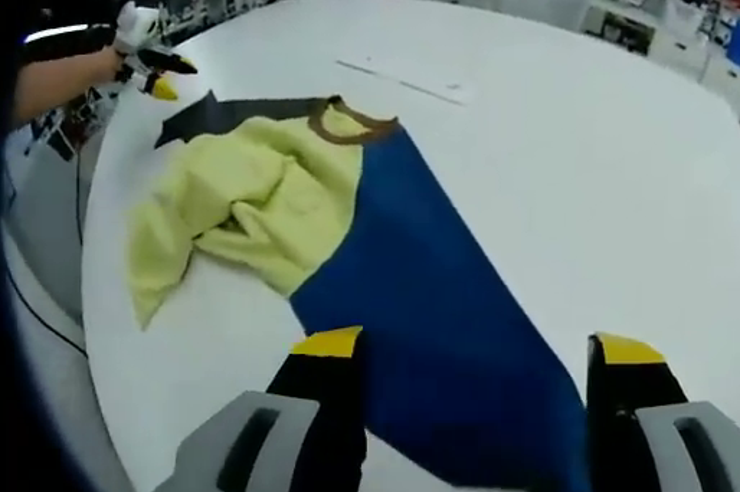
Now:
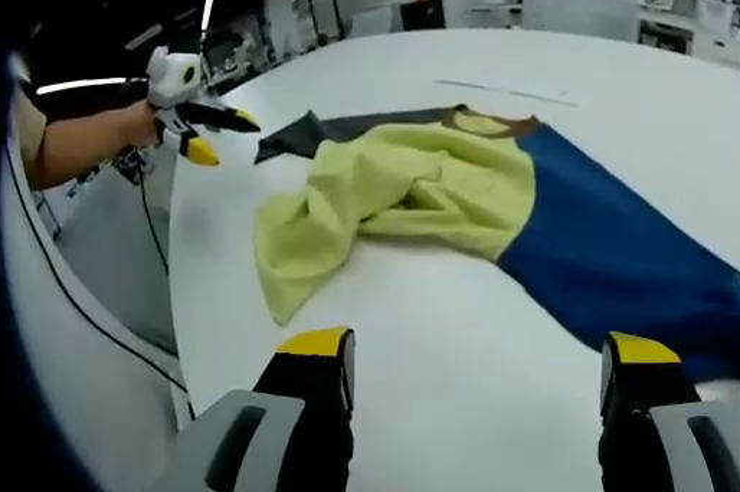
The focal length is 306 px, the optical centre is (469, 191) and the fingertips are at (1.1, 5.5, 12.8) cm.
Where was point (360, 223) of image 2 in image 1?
[193, 240]
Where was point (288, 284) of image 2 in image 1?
[139, 294]
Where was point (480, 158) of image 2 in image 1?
[317, 171]
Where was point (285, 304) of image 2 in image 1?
[142, 313]
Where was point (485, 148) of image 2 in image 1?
[323, 160]
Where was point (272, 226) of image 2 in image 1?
[134, 231]
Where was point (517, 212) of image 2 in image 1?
[320, 248]
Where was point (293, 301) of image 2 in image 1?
[146, 311]
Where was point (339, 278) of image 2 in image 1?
[176, 294]
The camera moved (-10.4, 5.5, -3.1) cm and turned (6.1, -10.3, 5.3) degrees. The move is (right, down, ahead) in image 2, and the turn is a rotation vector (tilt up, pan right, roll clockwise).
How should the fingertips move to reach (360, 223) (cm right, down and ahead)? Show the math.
In image 1: (193, 240)
Lens distortion: too large to triangulate
Depth by eye ≈ 24.4 cm
Right of the camera ≈ -9.1 cm
Down from the camera ≈ 2.7 cm
Offset = (right, down, depth) − fingertips = (-9.1, 2.7, 24.4) − (1.1, 5.5, 12.8) = (-10.2, -2.8, 11.6) cm
Between the fingers? no
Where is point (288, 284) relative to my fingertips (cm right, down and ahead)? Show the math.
In image 1: (139, 294)
Lens distortion: too large to triangulate
Depth by eye ≈ 20.1 cm
Right of the camera ≈ -14.1 cm
Down from the camera ≈ 7.2 cm
Offset = (right, down, depth) − fingertips = (-14.1, 7.2, 20.1) − (1.1, 5.5, 12.8) = (-15.2, 1.7, 7.3) cm
Between the fingers? no
